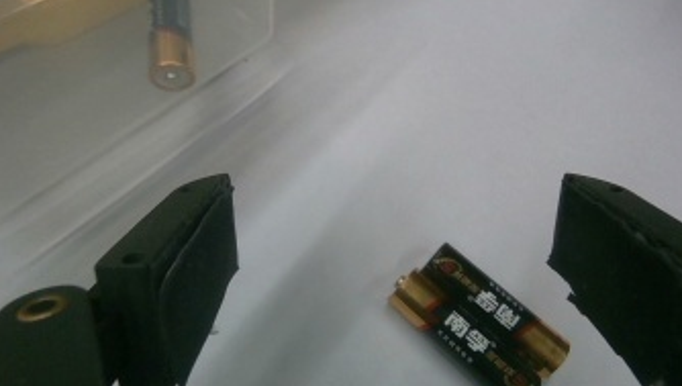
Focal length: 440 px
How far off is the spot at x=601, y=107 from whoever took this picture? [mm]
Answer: ~201 millimeters.
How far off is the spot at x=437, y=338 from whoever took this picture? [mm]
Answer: ~137 millimeters.
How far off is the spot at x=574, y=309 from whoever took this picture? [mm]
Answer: ~156 millimeters.
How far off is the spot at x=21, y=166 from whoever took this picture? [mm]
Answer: ~155 millimeters.
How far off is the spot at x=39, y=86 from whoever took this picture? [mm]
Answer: ~169 millimeters.
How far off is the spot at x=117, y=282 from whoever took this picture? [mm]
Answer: ~65 millimeters.
